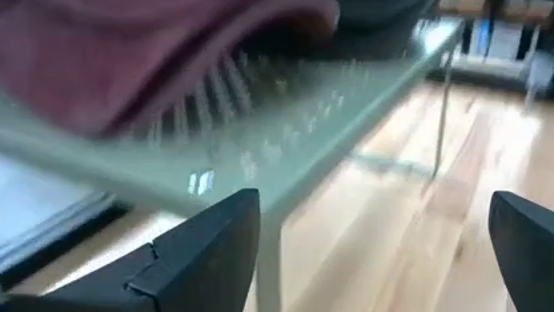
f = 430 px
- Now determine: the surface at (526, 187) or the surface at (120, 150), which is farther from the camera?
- The surface at (526, 187)
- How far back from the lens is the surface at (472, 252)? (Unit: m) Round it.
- 0.31 meters
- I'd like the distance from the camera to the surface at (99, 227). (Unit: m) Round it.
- 0.41 meters
